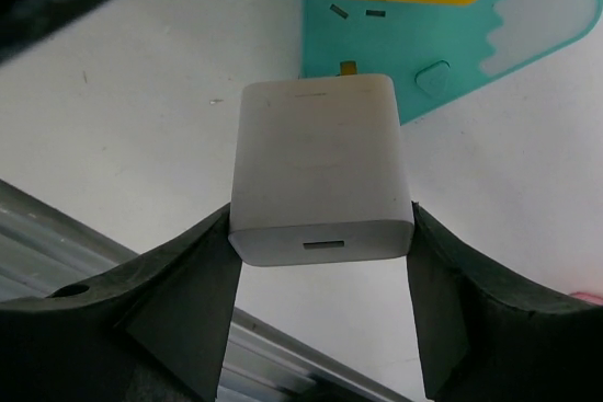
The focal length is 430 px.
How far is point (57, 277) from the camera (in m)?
0.257
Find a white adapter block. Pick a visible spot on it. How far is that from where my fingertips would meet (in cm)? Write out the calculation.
Where the fingertips would meet: pixel (324, 212), depth ≈ 14.9 cm
White adapter block: pixel (320, 196), depth ≈ 12.3 cm
Forward = object depth − fingertip depth = 12.3 − 14.9 = -2.6 cm
Right of the fingertips ≈ 0.0 cm
Down from the fingertips ≈ -0.8 cm
Distance = √(forward² + right² + down²) = √((-2.6)² + 0.0² + (-0.8)²) = 2.7 cm
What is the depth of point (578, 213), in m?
0.309
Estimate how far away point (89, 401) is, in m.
0.061
